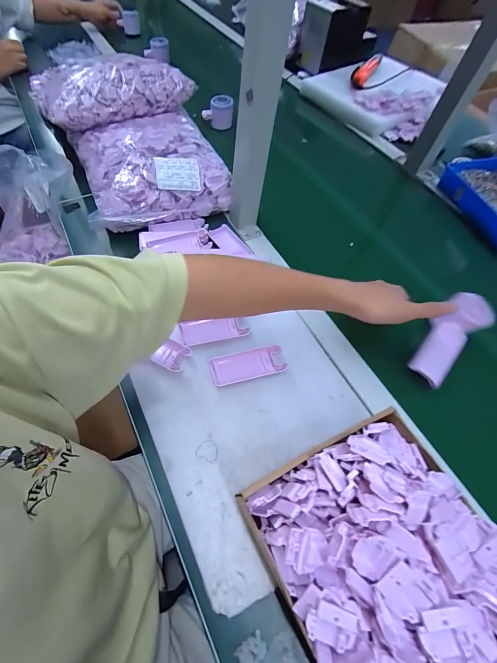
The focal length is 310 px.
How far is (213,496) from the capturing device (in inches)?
14.09

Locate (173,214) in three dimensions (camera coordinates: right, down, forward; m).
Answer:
(-0.145, -0.212, 0.568)

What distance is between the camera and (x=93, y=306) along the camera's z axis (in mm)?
225

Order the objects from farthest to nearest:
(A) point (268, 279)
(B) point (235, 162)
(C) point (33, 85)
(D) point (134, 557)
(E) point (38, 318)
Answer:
(C) point (33, 85) → (B) point (235, 162) → (D) point (134, 557) → (A) point (268, 279) → (E) point (38, 318)

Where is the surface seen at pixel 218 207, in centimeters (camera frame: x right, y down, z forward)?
(-6.5, -23.5, 60.6)

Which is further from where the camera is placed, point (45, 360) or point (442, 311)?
point (442, 311)

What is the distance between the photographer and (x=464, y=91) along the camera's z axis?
640 millimetres

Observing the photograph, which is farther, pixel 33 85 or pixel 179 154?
pixel 33 85

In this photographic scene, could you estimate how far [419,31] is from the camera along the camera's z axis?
1.261 metres

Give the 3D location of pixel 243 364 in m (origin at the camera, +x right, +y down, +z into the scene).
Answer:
(-0.013, 0.049, 0.445)

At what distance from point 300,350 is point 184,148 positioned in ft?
1.423

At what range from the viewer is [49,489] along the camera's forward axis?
0.814ft

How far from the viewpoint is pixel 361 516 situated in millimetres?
275

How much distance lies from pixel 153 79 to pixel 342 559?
0.802 meters

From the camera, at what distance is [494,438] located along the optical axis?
1.771 ft

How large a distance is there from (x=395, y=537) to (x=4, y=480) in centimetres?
31.5

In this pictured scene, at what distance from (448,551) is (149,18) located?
219.2 cm

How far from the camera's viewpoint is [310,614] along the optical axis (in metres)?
0.257

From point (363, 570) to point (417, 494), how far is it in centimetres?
7.9

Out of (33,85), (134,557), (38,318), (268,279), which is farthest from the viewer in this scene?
(33,85)

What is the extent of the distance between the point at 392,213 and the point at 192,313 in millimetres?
752

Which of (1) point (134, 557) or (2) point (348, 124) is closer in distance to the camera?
(1) point (134, 557)

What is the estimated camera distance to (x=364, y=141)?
867mm
